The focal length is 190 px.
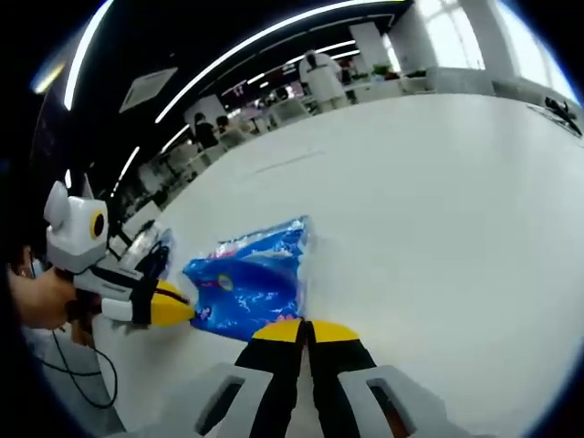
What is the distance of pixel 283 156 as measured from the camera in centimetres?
44.8

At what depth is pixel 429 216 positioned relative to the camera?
146mm

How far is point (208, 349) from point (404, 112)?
638 millimetres

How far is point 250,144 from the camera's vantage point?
893mm

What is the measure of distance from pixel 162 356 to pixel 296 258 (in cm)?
19.0

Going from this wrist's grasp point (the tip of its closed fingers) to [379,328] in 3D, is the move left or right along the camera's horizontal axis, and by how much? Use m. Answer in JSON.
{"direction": "right", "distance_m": 0.036}

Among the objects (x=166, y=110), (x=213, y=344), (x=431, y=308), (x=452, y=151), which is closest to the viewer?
(x=431, y=308)

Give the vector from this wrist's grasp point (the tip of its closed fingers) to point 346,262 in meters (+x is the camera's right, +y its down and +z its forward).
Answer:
(0.024, -0.028, 0.023)

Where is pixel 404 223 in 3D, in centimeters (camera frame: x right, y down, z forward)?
(9.1, -0.5, 15.4)

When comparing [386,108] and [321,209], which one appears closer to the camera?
[321,209]

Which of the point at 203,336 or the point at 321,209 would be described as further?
the point at 321,209

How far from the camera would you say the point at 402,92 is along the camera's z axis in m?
2.153

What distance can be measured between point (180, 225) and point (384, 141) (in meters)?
0.483

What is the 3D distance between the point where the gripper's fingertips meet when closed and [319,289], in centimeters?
1.6

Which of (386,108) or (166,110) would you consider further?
(166,110)

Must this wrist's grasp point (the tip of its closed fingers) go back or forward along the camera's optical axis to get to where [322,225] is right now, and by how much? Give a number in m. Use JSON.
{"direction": "forward", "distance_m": 0.069}

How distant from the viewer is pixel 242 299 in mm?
151

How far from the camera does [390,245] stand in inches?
5.67

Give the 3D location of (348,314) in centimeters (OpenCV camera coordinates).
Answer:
(3.1, 5.7, 11.7)

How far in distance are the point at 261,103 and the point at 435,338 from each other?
3664 mm

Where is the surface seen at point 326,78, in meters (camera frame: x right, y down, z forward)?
(0.306, -1.912, 1.889)

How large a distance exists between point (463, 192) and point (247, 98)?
3645 millimetres

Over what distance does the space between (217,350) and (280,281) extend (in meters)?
0.085

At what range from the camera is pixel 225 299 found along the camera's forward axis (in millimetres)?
157

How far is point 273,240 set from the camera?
0.163m

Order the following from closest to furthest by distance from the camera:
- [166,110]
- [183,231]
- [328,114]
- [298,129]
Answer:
[183,231] → [298,129] → [328,114] → [166,110]

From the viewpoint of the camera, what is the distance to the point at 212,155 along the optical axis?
3047 millimetres
